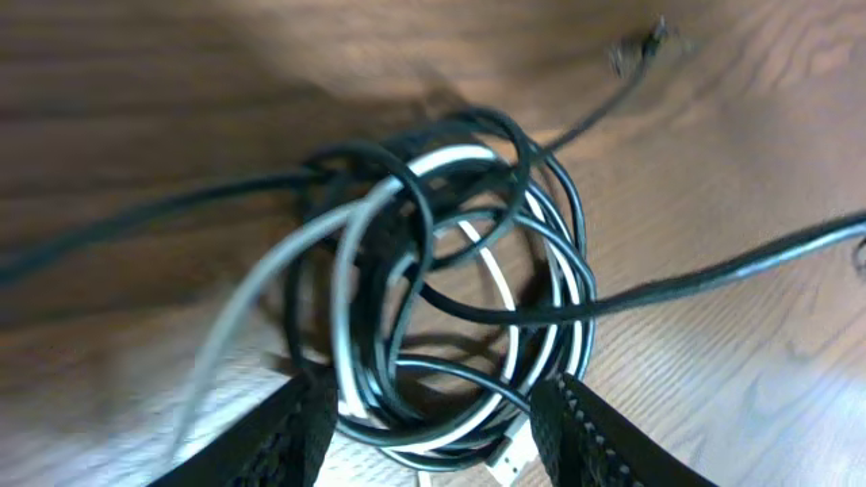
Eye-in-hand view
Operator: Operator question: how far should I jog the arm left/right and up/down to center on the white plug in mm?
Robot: The offset is 31 mm to the right and 70 mm down.
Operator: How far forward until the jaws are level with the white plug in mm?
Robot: 41 mm.
